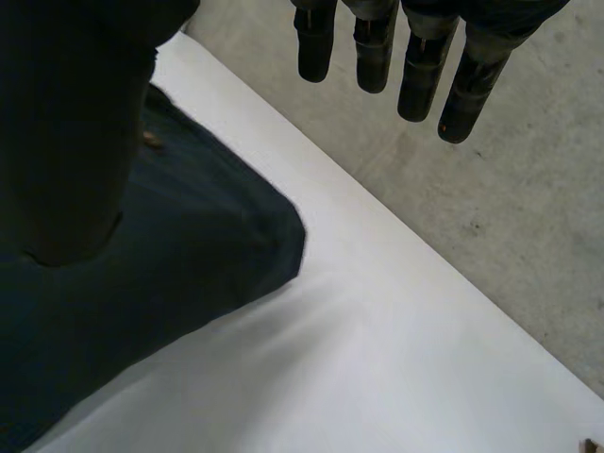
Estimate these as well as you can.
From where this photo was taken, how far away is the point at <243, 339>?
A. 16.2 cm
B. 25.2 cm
B.
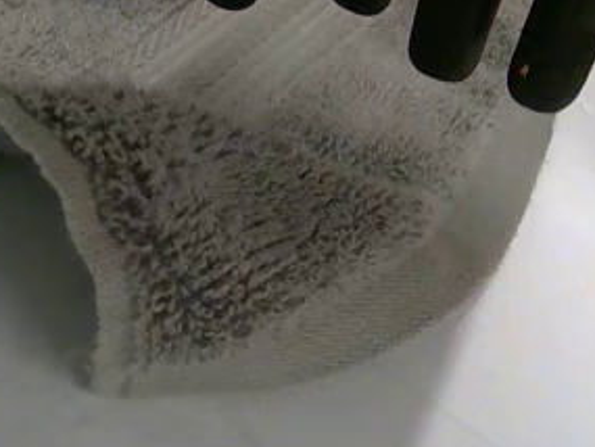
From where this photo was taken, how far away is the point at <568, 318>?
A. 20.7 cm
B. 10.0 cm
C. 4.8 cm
A.
